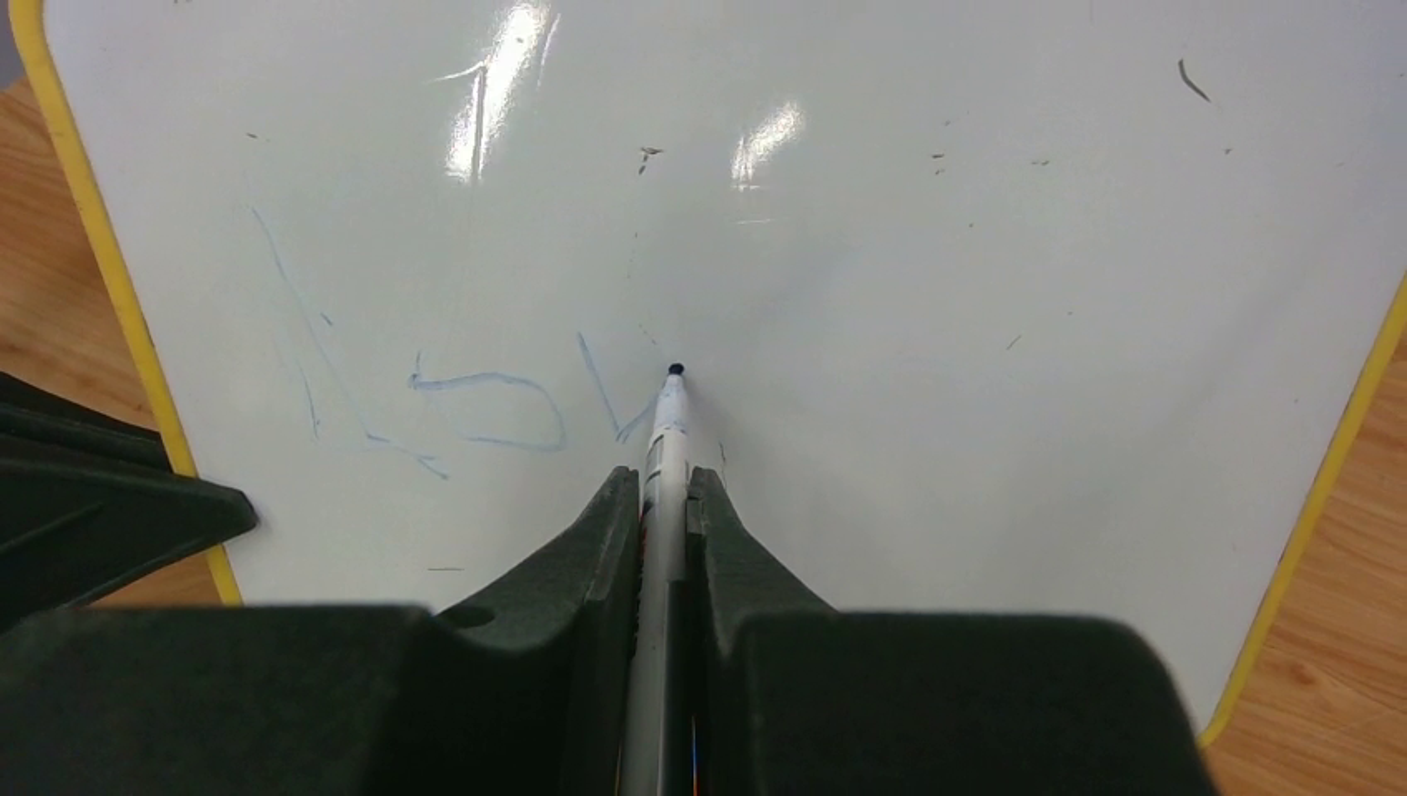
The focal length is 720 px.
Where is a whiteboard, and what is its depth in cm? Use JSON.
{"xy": [999, 232], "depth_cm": 18.2}
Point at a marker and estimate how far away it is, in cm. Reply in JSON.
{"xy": [657, 684], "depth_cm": 9.8}
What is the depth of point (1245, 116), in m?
0.17
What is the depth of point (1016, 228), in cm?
18.2
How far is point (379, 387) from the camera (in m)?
0.19
